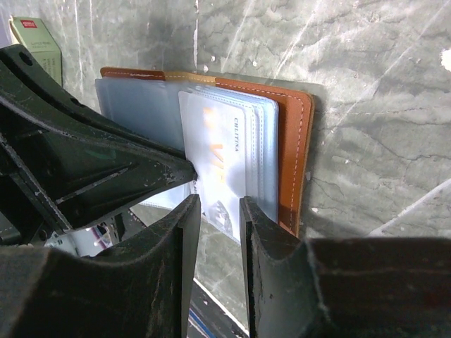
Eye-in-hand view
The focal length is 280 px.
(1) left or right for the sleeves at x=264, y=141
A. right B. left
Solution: A.
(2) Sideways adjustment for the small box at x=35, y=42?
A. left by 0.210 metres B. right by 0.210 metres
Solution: A.
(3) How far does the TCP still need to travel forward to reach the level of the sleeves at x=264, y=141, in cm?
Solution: 0.7 centimetres.
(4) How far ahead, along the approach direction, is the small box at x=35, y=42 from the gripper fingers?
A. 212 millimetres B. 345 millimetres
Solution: A.
